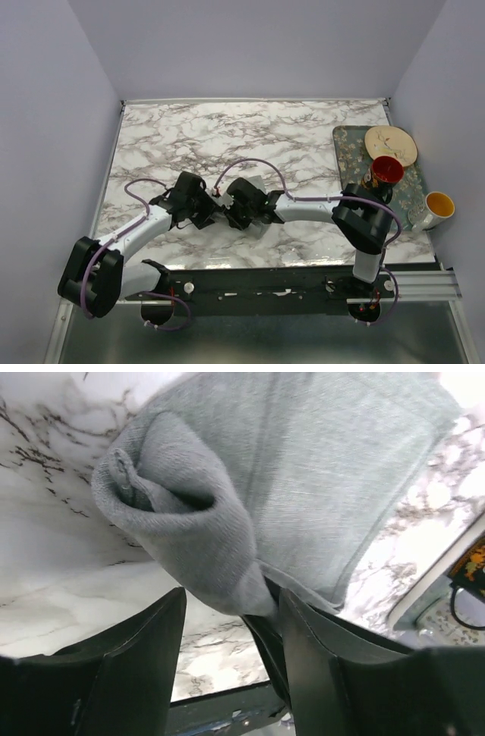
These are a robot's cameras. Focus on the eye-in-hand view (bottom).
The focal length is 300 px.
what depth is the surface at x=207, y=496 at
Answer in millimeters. Close to 109 millimeters.
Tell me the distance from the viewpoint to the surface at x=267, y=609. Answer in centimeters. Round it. I'd say 17 centimeters.
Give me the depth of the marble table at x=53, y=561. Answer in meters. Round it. About 0.13 meters.
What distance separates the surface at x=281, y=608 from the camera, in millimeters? I'd estimate 145 millimeters.
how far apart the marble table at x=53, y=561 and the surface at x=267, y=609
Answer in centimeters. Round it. My estimate is 11 centimeters.
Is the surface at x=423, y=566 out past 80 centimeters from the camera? no
